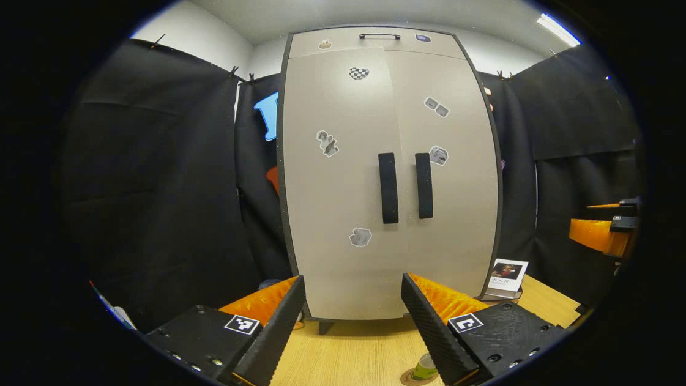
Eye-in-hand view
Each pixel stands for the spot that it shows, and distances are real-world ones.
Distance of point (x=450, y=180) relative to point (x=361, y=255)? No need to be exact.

260 mm.

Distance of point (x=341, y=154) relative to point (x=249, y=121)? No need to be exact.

933 mm.

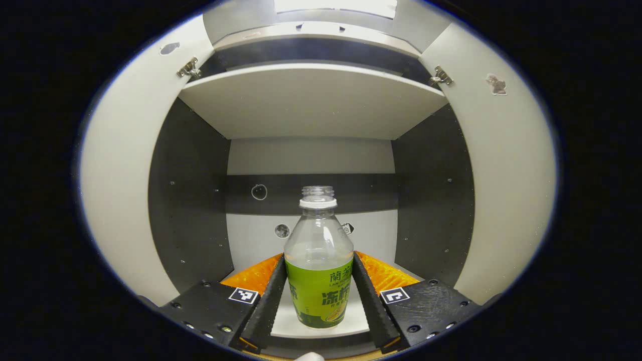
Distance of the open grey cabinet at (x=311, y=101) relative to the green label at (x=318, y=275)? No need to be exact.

286 mm.

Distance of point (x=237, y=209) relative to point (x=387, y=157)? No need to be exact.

442 mm.

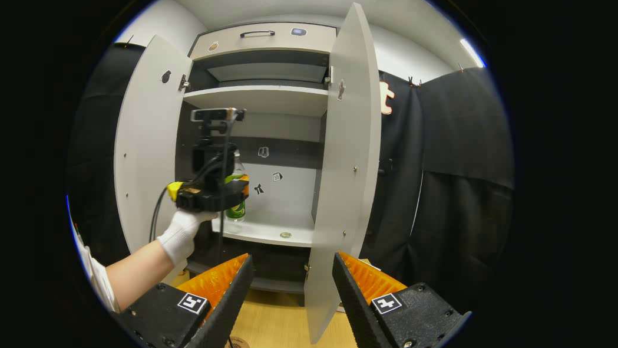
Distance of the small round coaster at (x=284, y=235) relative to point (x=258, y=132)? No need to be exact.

463 mm.

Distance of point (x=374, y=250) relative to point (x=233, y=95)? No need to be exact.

1266 mm.

